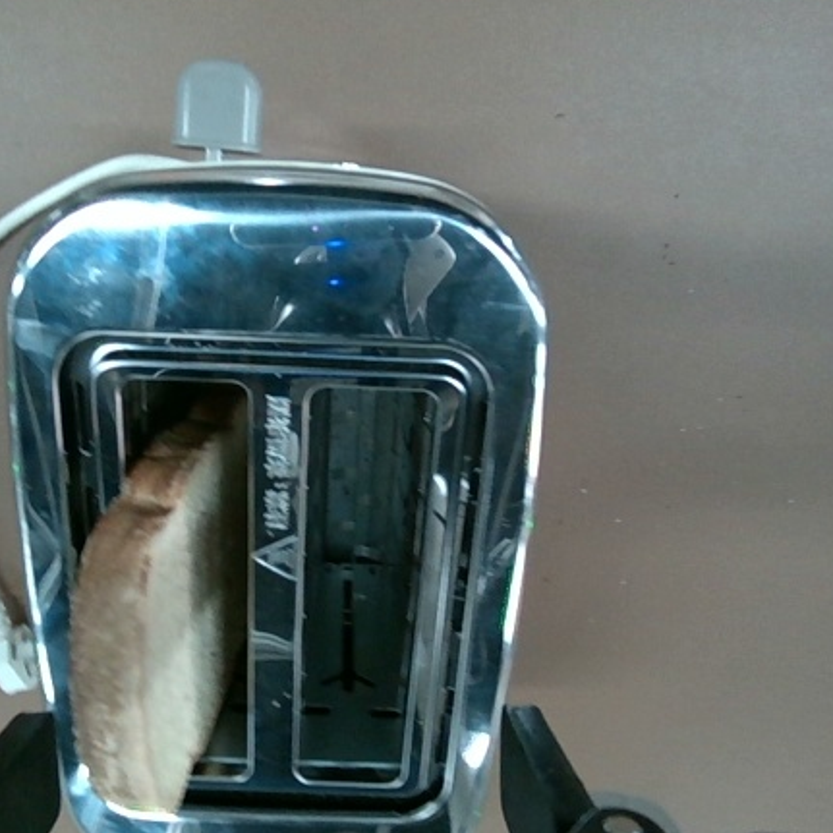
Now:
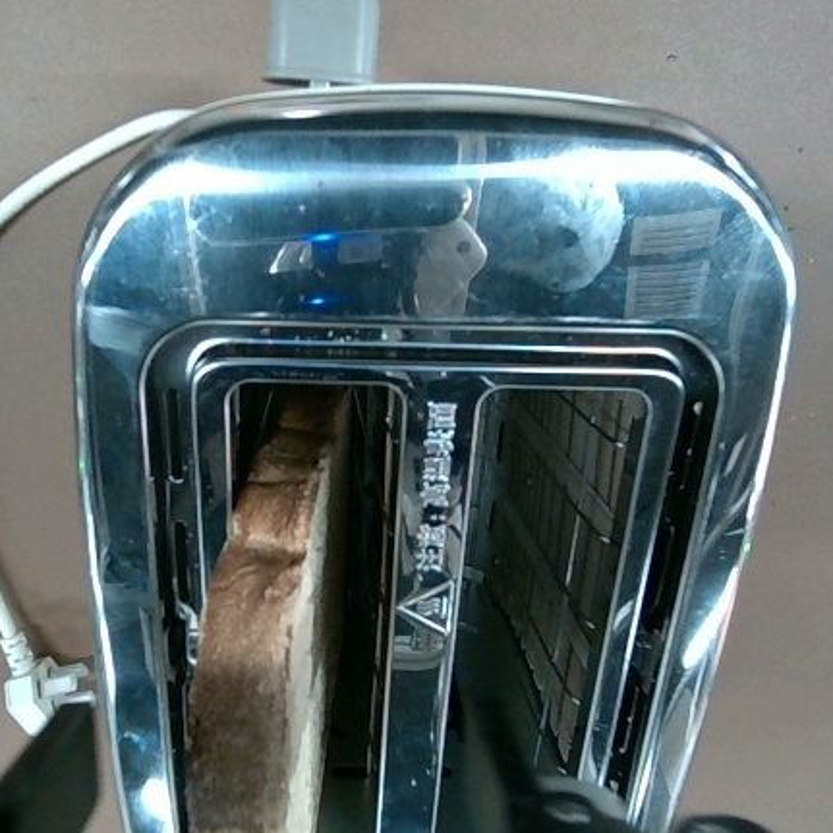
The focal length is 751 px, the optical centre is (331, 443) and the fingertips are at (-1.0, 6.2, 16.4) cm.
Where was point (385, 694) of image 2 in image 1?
[249, 630]
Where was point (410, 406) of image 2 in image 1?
[255, 399]
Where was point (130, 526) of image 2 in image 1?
[47, 488]
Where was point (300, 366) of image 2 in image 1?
[174, 367]
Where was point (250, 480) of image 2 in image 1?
[144, 454]
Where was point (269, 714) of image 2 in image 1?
[128, 618]
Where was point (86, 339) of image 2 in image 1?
[14, 343]
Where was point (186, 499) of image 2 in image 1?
[92, 468]
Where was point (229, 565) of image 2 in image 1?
[115, 515]
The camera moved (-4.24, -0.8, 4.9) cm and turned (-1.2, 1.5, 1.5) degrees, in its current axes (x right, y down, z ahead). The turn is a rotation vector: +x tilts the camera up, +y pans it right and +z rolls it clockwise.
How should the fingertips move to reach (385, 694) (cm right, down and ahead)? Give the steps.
Same point in image 1: (249, 630)
Lens distortion: small
With the camera's turn undone = (249, 630) rotated by (1.2, -1.5, -1.5) degrees = (234, 616)
Parallax in x = 234 - 385 = -151 px
Pixels from centre = 234 - 331 = -97 px
Depth = (focal length * move right - pixels from centre * move ahead) / parallax = (751 * (-4.24) - (-97) * 4.9) / (-151) = (-3184.24 - (-475.3)) / (-151) = -2708.94 / (-151) = 17.9 cm
Right of the camera = (x - centre x) * depth / focal length = (385 - 331) * 17.9 / 751 = 1.3 cm
Down from the camera = (y - centre y) * depth / focal length = (694 - 443) * 17.9 / 751 = 6.0 cm
From the fingertips = (right, down, depth) - fingertips = (1.3, 6.0, 17.9) - (-1.0, 6.2, 16.4) = (2.3, -0.2, 1.5) cm
Between the fingers? maybe
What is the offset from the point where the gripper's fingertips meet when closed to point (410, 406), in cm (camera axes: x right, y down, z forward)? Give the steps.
Same point in image 1: (255, 399)
Lens distortion: small
With the camera's turn undone = (255, 399) rotated by (1.2, -1.5, -1.5) degrees = (234, 385)
Parallax in x = 234 - 410 = -176 px
Pixels from centre = 234 - 331 = -97 px
Depth = (focal length * move right - pixels from centre * move ahead) / parallax = (751 * (-4.24) - (-97) * 4.9) / (-176) = (-3184.24 - (-475.3)) / (-176) = -2708.94 / (-176) = 15.4 cm
Right of the camera = (x - centre x) * depth / focal length = (410 - 331) * 15.4 / 751 = 1.6 cm
Down from the camera = (y - centre y) * depth / focal length = (406 - 443) * 15.4 / 751 = -0.8 cm
From the fingertips = (right, down, depth) - fingertips = (1.6, -0.8, 15.4) - (-1.0, 6.2, 16.4) = (2.6, -7.0, -1.0) cm
Between the fingers? no
